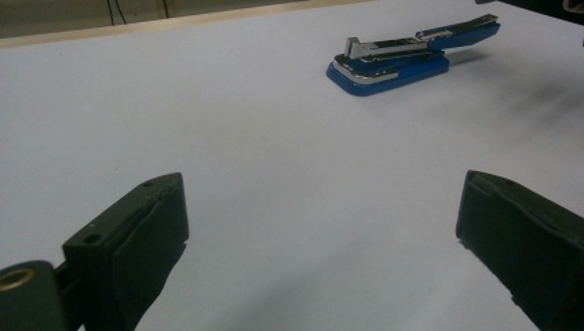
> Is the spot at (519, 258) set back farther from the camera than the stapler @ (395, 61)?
no
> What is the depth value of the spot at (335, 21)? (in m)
0.413 m
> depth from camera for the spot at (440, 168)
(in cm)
21.2 cm
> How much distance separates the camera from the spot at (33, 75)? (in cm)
26.8 cm
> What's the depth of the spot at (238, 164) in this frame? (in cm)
20.3 cm
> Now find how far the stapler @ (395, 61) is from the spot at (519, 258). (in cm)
25.7 cm
